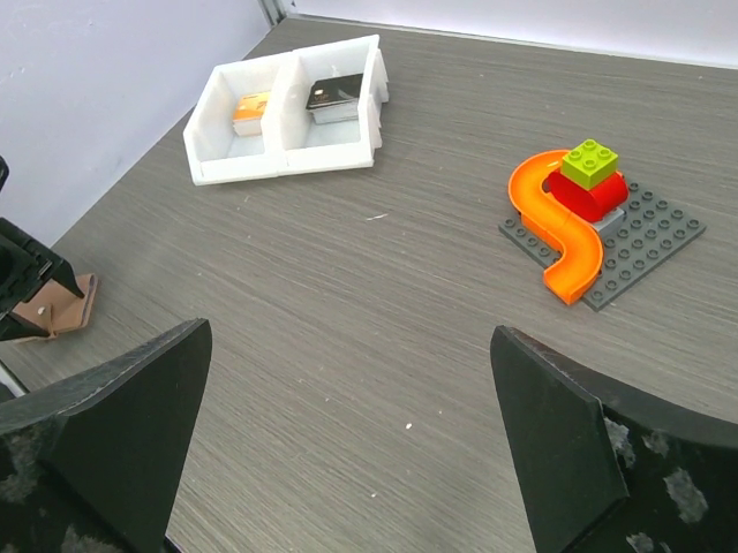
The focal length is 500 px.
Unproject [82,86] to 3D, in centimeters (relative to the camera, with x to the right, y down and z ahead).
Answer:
(-41.9, -27.7, 71.3)

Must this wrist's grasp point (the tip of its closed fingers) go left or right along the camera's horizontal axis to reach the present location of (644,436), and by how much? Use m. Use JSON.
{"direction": "right", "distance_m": 0.047}

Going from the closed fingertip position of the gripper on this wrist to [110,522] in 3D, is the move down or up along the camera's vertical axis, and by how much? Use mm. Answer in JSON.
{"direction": "down", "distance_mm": 28}

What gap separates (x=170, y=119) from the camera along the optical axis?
83.9cm

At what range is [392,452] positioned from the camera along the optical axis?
16.33 inches

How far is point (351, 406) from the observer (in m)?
0.446

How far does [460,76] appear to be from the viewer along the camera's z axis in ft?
2.169

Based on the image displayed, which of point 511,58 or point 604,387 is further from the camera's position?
point 511,58

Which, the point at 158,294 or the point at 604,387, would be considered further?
the point at 158,294

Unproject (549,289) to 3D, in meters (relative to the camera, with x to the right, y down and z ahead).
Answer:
(0.165, 0.012, 0.459)

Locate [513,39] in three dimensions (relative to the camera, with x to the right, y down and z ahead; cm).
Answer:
(19.8, -32.4, 68.5)

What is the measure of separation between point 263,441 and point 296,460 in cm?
3.8

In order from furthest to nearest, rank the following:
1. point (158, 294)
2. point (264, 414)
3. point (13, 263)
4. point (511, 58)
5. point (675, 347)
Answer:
1. point (511, 58)
2. point (158, 294)
3. point (13, 263)
4. point (264, 414)
5. point (675, 347)

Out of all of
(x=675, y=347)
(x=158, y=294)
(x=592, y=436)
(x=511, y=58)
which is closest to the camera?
(x=592, y=436)

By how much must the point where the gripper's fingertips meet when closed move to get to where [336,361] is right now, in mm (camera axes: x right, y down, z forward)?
(-25, 64, 327)

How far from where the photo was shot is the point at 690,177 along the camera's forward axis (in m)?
0.486

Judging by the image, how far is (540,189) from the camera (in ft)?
1.609

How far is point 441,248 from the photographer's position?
1.696 feet

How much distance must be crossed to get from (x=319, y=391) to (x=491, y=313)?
174 millimetres

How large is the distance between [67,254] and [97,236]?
0.156ft

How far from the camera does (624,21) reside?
59.4cm

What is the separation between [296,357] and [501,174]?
295 mm

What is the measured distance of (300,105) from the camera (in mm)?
651

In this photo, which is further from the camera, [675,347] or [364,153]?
[364,153]

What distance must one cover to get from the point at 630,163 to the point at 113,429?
54.6 centimetres

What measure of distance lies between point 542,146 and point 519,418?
1.615 feet

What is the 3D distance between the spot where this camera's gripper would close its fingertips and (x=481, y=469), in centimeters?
29.1
